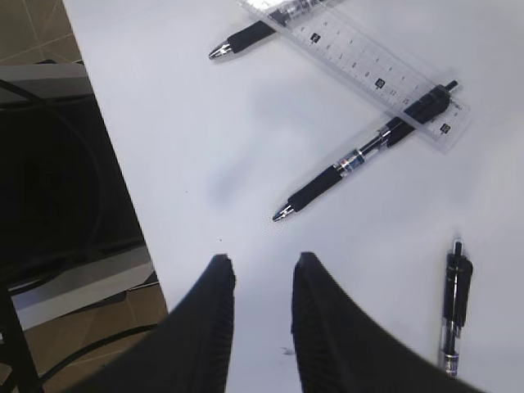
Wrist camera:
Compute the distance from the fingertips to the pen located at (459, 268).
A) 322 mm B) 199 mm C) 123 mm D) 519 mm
B
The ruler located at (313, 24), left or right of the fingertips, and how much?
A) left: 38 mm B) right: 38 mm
B
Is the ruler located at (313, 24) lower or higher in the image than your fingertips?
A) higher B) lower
A
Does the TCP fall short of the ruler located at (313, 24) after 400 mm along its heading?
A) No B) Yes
A
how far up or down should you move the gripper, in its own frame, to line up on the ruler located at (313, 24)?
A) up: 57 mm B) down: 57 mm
A
